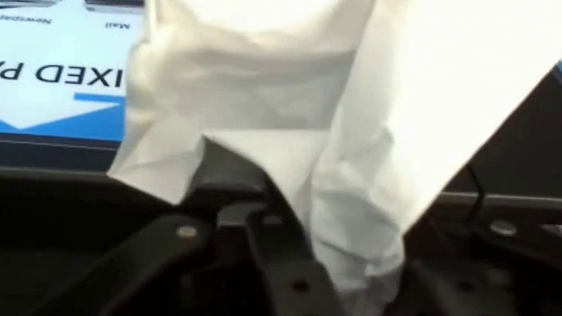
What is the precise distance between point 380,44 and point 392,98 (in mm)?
11

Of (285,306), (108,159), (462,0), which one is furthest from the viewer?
(108,159)

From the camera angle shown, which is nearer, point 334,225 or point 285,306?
point 285,306

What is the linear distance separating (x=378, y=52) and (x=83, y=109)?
0.22 metres

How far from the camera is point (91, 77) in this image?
1.073ft

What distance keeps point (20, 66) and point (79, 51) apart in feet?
0.12

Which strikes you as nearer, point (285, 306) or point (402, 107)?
point (285, 306)

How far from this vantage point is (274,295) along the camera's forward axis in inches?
3.71

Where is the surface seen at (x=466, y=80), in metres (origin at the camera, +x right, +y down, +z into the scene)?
(0.035, -0.015, 0.121)

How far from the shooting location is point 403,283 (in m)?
0.12

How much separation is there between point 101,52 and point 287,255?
0.892 ft

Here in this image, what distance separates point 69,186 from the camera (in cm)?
27.6

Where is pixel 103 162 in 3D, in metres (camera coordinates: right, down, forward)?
(-0.085, 0.003, 0.279)

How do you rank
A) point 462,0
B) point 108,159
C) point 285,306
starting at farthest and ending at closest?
point 108,159 > point 462,0 > point 285,306

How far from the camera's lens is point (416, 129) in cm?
12.0

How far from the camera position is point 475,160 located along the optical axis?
331mm

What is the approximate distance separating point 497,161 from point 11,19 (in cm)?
30.0

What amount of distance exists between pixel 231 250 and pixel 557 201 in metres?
0.24

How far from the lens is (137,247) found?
0.365ft

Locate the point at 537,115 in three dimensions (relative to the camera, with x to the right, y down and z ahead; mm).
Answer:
(146, -26, 369)

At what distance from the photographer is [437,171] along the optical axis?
4.77 inches

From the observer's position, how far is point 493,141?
34.5 cm

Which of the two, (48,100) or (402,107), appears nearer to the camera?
(402,107)
